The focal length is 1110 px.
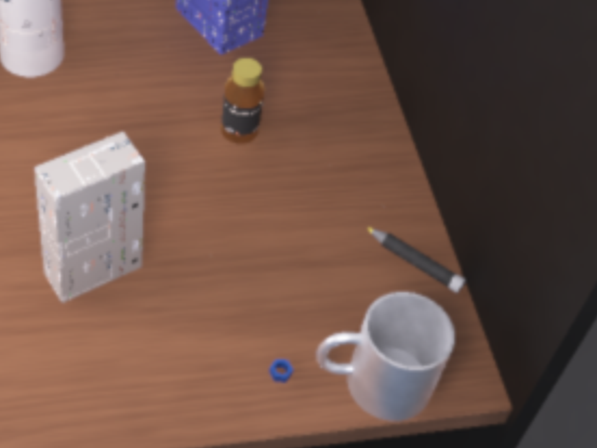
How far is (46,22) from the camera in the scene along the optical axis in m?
1.212

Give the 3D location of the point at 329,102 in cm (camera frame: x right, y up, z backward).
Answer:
(3.6, 14.2, -129.9)

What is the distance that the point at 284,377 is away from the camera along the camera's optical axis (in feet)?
3.483

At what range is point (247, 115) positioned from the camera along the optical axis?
3.963ft

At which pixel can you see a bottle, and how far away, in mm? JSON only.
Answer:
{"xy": [243, 102], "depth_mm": 1191}

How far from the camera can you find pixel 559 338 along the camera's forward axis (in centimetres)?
97.3

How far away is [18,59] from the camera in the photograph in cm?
124.5

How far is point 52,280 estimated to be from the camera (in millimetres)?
1085

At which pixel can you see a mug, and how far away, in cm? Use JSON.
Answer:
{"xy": [401, 340], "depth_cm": 109.3}

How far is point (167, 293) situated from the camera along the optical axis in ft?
3.650

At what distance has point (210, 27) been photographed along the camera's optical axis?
4.309ft
